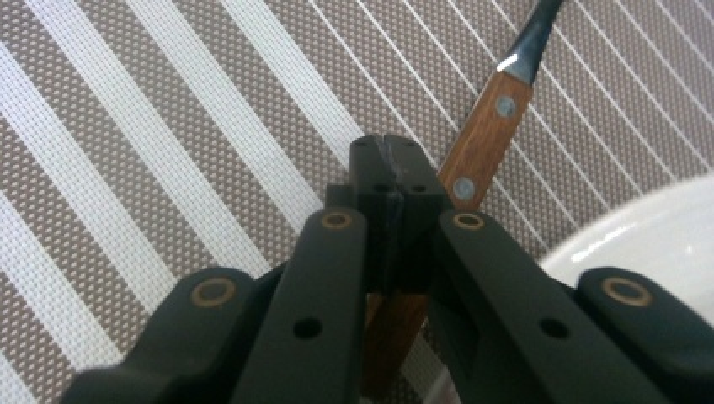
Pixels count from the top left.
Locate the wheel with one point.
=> I can't find the wheel in this picture.
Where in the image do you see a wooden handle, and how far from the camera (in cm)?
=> <489, 133>, 10.1 cm
